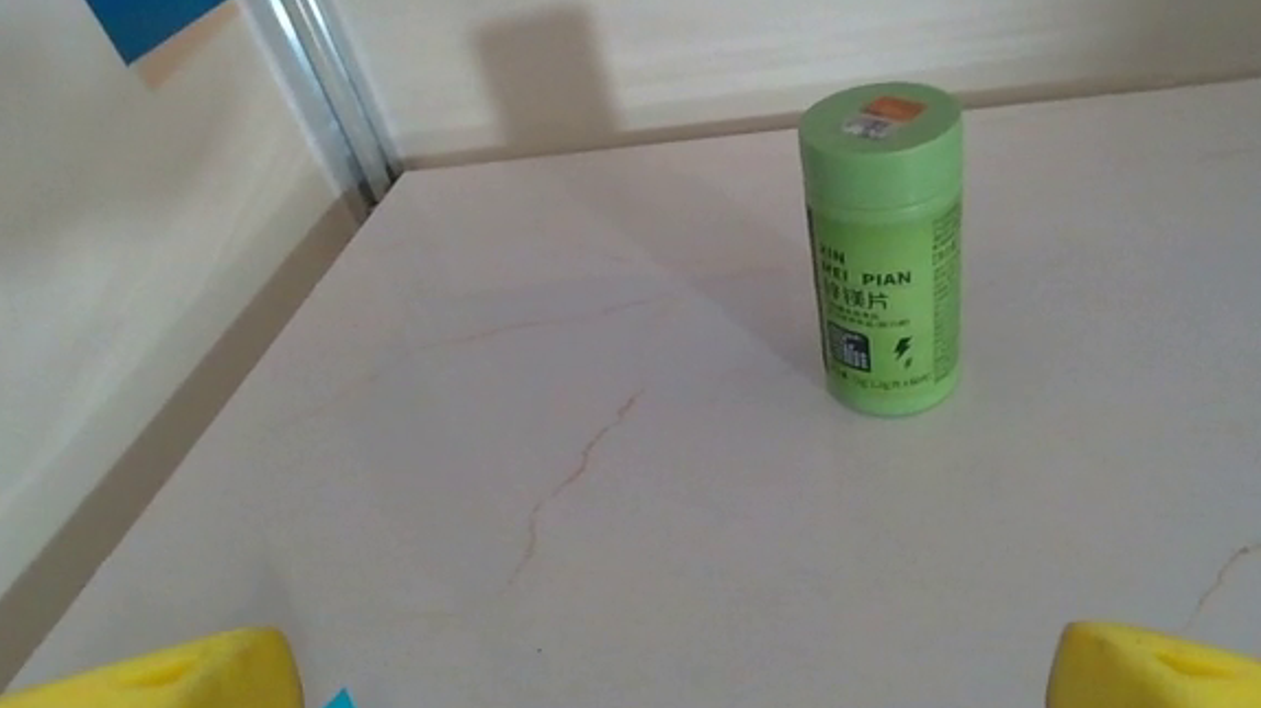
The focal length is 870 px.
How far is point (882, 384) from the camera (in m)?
0.302
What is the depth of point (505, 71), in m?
0.548
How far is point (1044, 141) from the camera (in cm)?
43.3
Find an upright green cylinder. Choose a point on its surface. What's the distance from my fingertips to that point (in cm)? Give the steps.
Where the fingertips would meet: pixel (671, 670), depth ≈ 9.4 cm
Upright green cylinder: pixel (884, 250), depth ≈ 26.6 cm
Ahead = object depth - fingertip depth = 26.6 - 9.4 = 17.2 cm
Right of the fingertips ≈ 6.9 cm
Down from the fingertips ≈ -6.5 cm
Total distance = √(ahead² + right² + down²) = √(17.2² + 6.9² + (-6.5)²) = 19.6 cm
